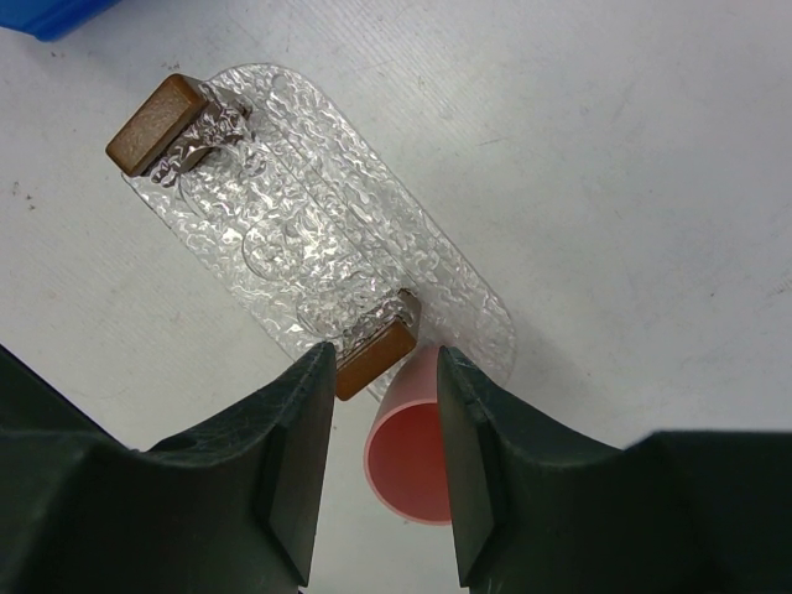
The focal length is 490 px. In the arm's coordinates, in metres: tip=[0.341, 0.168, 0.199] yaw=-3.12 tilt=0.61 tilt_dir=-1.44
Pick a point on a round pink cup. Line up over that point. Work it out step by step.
Round pink cup: at (402, 458)
Spot straight below the gripper: (410, 248)
Error right in the picture ≈ 0.001 m
Error up in the picture ≈ -0.115 m
Picture right, in the arm's axes = (cos(yaw), sin(yaw)) = (cos(-3.12), sin(-3.12)) = (-1.000, -0.022)
Picture up, in the arm's axes = (-sin(yaw), cos(yaw)) = (0.022, -1.000)
Move = error right * picture right + error up * picture up = 0.001 * (-1.000, -0.022) + (-0.115) * (0.022, -1.000) = (-0.004, 0.115) m
Target = tip + move = (0.341, 0.168) + (-0.004, 0.115) = (0.337, 0.283) m
Distance to move = sqrt((-0.004)^2 + 0.115^2) = 0.115 m
Lined up before moving (within 0.02 m)? 0.115 >= 0.02, so no
